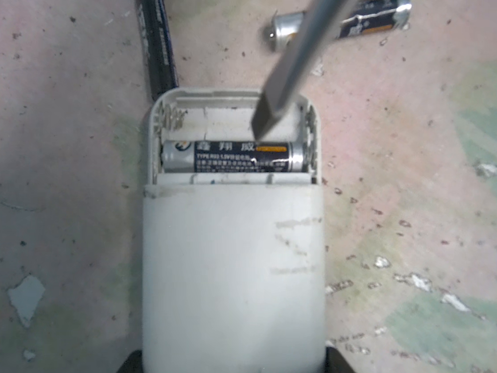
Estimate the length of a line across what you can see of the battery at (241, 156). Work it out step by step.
Real size ≈ 4.3 cm
Endpoints: (161, 156), (304, 156)
Size in pixels = 304 - 161 = 143 px
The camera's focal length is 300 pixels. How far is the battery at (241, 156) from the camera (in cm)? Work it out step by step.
Depth = focal length × real size / size in pixels = 300 × 4.3 / 143 = 9.0 cm
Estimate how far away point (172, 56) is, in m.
0.103
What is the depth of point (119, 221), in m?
0.107
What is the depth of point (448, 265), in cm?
9.6
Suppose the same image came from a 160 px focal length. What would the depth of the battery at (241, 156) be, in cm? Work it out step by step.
Depth = focal length × real size / size in pixels = 160 × 4.3 / 143 = 4.8 cm
